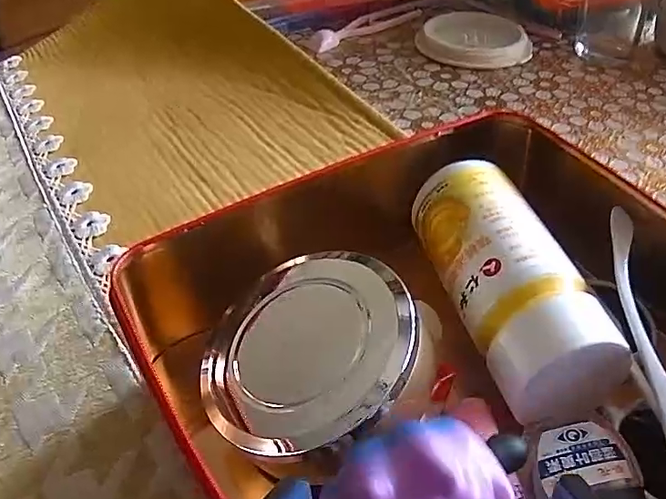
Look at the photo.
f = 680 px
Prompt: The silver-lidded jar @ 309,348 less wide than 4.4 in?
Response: Yes

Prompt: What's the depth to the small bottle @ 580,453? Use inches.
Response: Approximately 8.2 in.

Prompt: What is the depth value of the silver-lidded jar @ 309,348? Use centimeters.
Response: Close to 21.2 cm.

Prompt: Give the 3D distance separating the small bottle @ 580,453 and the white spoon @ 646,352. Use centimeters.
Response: Around 3.8 cm.

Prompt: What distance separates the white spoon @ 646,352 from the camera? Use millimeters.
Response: 210 mm or so.

